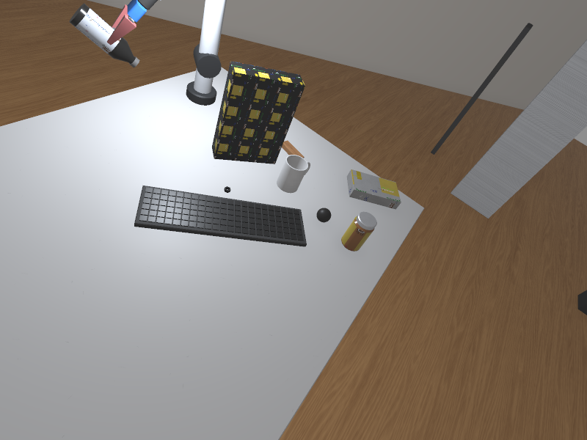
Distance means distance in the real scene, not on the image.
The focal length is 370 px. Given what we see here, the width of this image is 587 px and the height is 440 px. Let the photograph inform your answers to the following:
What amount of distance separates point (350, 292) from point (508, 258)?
6.356 feet

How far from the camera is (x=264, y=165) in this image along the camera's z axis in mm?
1183

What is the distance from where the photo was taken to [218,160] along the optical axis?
1.12 meters

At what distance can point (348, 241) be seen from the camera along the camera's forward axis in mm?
1036

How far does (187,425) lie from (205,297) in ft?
0.83

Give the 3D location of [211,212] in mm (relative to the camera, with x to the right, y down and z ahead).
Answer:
(-212, -20, 962)

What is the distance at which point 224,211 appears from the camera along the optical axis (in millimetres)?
977

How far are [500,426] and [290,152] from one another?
4.854 ft

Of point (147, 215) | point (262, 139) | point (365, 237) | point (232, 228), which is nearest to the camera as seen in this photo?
point (147, 215)

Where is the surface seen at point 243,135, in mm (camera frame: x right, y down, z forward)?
(-147, -247, 1082)

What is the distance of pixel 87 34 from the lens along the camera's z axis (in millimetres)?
1033

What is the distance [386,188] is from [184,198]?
2.190 feet

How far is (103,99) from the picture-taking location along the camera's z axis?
3.728 feet

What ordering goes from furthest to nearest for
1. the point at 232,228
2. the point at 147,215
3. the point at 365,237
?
1. the point at 365,237
2. the point at 232,228
3. the point at 147,215

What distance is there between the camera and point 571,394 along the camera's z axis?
72.78 inches

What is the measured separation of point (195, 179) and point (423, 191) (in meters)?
1.97

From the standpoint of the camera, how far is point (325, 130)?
8.919 ft

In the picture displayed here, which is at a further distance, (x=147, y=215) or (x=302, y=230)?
(x=302, y=230)

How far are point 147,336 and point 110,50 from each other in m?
0.84

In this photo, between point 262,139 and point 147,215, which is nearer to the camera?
point 147,215

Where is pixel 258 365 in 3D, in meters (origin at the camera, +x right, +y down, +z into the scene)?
(-0.071, 0.297, 0.758)

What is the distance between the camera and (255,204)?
1.03 meters

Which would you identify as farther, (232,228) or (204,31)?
(204,31)
